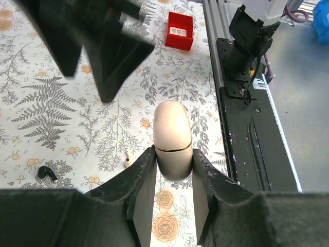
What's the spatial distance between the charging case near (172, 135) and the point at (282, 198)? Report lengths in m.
0.093

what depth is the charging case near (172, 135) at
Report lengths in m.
0.124

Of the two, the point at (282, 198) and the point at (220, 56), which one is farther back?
point at (220, 56)

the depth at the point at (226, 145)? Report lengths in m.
0.433

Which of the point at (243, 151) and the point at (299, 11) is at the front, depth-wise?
point at (243, 151)

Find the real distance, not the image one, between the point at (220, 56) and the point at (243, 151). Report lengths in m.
0.258

